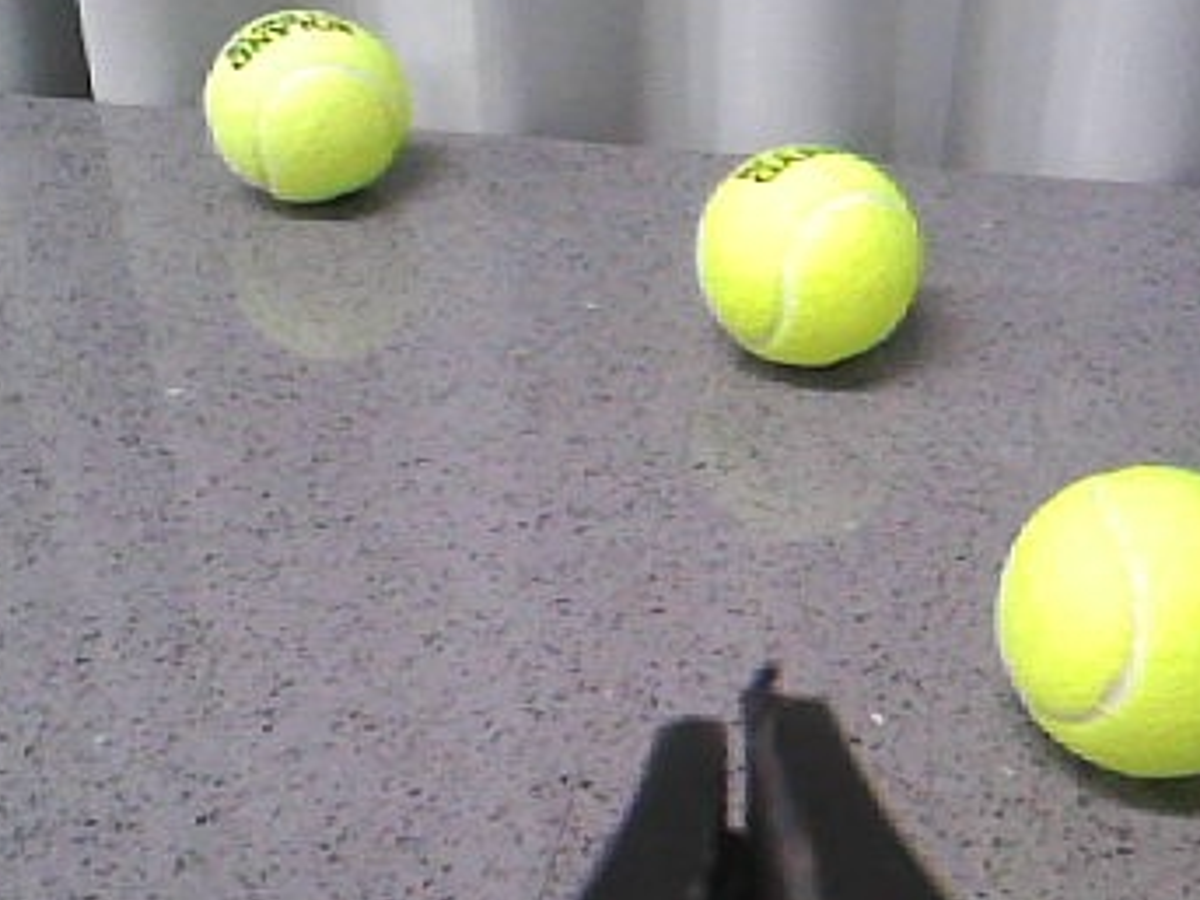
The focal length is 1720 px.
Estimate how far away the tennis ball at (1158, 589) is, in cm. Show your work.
Physical size ≈ 6.5 cm
Opposite edges: (1158, 467), (1158, 775)
Apparent size = 775 - 467 = 308 px
Distance from the camera = focal length × physical size / apparent size = 1720 × 6.5 / 308 = 36.3 cm
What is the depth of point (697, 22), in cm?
67.2
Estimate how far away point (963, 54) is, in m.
0.674
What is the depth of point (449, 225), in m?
0.605
